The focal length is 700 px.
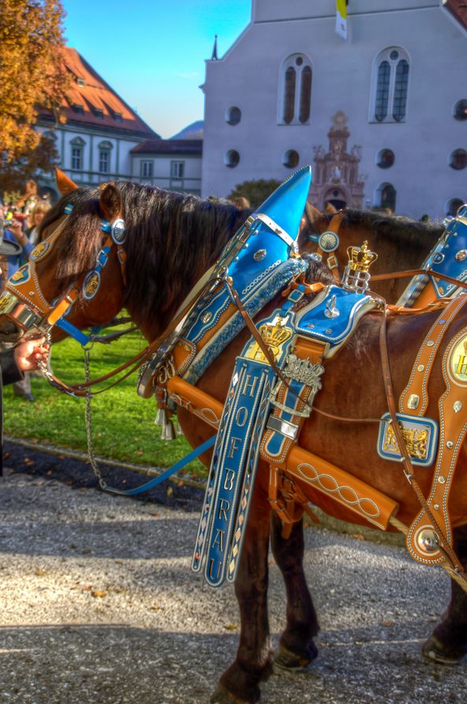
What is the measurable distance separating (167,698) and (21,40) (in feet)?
23.8

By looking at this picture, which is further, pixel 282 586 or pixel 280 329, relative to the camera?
pixel 282 586

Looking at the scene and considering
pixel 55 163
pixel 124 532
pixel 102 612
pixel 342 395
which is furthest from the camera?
pixel 55 163

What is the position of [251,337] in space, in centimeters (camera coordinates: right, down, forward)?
(7, -5, 270)

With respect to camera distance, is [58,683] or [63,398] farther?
[63,398]

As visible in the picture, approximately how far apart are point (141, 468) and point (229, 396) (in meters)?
3.21

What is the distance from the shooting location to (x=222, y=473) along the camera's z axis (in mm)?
2674

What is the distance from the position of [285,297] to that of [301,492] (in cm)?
76

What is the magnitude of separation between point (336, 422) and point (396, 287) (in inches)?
85.5

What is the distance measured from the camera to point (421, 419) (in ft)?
7.20

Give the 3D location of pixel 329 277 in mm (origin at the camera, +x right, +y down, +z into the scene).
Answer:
(395, -306, 2874)

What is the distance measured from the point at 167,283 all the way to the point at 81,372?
20.7ft

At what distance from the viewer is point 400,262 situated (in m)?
4.51

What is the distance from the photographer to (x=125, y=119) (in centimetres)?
4446

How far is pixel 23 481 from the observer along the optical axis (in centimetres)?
562

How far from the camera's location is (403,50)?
30.9m

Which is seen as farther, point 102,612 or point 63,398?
point 63,398

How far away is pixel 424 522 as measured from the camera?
2241 mm

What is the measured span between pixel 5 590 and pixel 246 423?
2.15 metres

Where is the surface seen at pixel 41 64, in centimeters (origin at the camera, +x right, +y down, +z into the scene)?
(-231, -347, 845)

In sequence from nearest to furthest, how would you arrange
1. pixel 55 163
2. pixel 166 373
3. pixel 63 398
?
pixel 166 373 < pixel 63 398 < pixel 55 163

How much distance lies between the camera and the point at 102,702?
295 cm

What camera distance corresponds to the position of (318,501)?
105 inches
